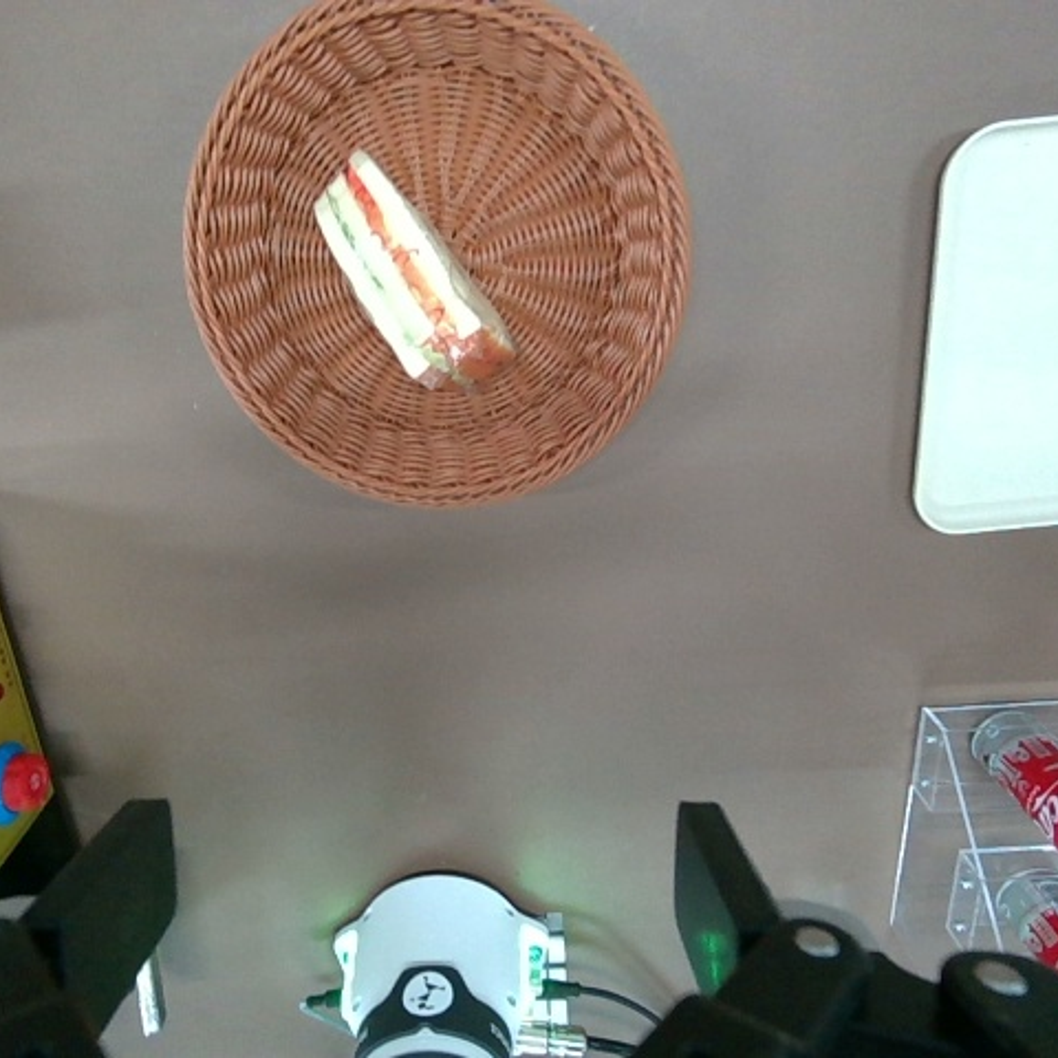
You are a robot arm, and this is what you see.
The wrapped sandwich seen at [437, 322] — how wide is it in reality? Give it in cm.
~5.5 cm

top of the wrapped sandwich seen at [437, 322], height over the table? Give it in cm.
~12.9 cm

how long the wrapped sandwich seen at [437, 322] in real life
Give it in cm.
~14.6 cm

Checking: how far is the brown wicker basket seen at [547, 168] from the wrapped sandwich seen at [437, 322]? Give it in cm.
~14.5 cm

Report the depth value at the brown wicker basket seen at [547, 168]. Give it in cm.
~51.2 cm

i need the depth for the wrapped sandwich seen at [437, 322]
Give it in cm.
~44.1 cm

